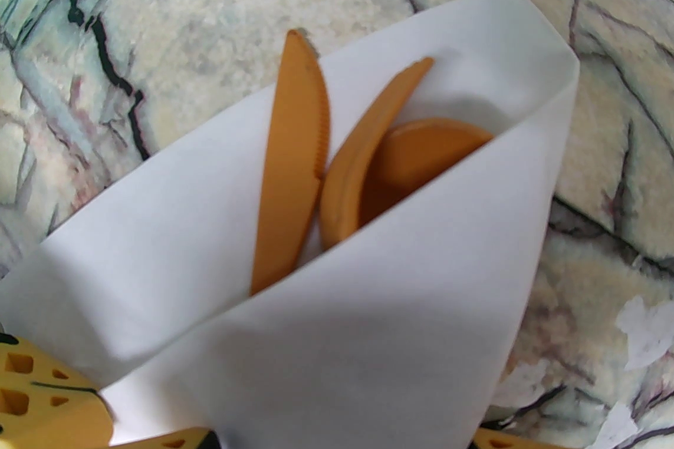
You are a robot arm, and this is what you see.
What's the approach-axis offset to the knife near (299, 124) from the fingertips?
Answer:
30 mm.
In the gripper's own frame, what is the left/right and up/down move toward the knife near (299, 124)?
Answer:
11 mm to the left and 65 mm up.
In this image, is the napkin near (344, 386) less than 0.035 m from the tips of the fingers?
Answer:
Yes.
